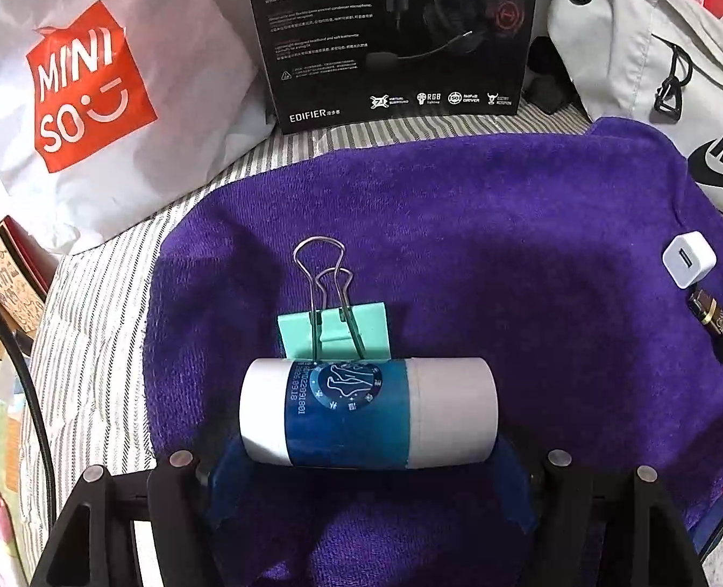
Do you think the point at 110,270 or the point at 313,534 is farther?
the point at 110,270

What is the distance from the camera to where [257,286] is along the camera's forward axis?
0.463 feet

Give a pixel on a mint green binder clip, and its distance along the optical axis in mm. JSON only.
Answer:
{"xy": [337, 333], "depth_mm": 123}

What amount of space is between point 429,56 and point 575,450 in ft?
0.861

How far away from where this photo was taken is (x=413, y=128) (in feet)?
0.771

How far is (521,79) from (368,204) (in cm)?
19.9

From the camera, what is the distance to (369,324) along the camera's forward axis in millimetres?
123

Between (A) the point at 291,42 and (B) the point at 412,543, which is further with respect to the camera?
(A) the point at 291,42

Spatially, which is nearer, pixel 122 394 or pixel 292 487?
pixel 292 487

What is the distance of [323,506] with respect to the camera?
0.101 m

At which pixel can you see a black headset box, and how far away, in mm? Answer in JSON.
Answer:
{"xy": [396, 24], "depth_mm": 174}

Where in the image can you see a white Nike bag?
[697, 110]

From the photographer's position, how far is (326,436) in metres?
0.083

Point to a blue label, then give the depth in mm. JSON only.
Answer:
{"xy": [369, 411], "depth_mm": 85}

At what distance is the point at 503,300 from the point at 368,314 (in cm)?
6.5

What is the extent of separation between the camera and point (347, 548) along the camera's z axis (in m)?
0.092

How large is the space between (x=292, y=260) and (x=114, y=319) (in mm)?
126

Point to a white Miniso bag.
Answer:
[90,88]

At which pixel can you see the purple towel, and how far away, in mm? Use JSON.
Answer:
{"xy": [482, 234], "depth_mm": 162}

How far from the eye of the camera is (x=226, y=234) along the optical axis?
0.141 metres

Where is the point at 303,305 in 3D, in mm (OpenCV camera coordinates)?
(-26, 5, 146)

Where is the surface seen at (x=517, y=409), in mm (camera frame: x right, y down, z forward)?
(61, 45, 114)

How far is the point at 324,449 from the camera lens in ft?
0.273
